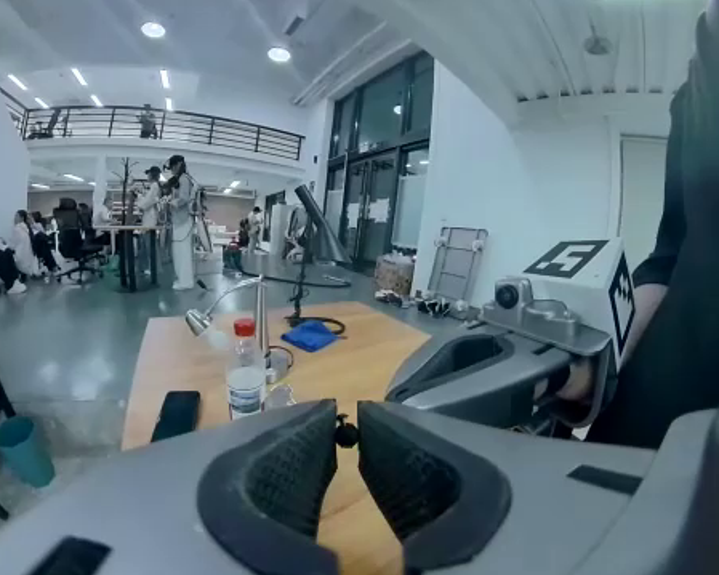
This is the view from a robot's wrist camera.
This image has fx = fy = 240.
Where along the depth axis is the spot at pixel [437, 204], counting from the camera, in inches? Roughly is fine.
127 in
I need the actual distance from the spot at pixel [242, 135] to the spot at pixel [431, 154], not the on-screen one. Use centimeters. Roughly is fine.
466 cm
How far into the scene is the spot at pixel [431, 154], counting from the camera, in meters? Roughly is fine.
3.25 m
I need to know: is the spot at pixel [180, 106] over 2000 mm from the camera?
Yes
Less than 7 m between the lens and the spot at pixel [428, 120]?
Yes
